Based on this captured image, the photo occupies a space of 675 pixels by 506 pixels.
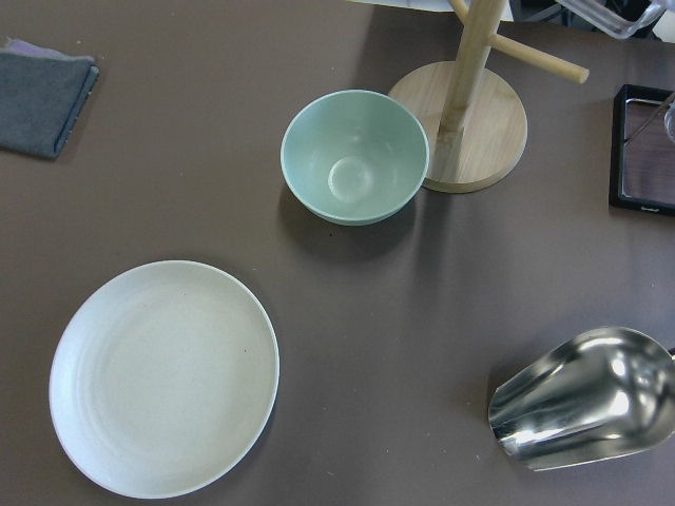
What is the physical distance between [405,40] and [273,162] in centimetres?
20.7

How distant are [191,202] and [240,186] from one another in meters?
0.053

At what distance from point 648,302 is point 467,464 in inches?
8.70

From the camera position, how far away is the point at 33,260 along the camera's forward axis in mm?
482

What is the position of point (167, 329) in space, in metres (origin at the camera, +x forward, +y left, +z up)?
(0.453, 0.159, -0.072)

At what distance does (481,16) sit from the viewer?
0.355 m

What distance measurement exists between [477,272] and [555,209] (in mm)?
102

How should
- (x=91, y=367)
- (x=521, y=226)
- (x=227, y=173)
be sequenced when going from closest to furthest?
1. (x=91, y=367)
2. (x=521, y=226)
3. (x=227, y=173)

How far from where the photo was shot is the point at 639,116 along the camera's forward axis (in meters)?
0.498

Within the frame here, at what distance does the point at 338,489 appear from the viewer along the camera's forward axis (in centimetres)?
40.7

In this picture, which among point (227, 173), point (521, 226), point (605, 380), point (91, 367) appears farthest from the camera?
point (227, 173)

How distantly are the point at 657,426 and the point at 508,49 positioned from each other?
313mm

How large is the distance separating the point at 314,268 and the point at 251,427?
153 millimetres

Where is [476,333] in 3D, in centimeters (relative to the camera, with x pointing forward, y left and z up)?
(44.1, -12.4, -7.4)

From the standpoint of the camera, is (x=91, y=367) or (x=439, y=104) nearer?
(x=91, y=367)

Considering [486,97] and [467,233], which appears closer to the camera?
[467,233]

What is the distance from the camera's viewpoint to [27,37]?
22.45 inches

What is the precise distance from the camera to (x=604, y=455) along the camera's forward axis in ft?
1.253

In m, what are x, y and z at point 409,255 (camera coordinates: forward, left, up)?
(0.467, -0.068, -0.004)

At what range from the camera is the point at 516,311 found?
1.461 ft

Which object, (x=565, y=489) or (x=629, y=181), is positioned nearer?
(x=565, y=489)

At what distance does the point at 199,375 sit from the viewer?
44.0cm

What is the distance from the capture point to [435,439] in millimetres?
415
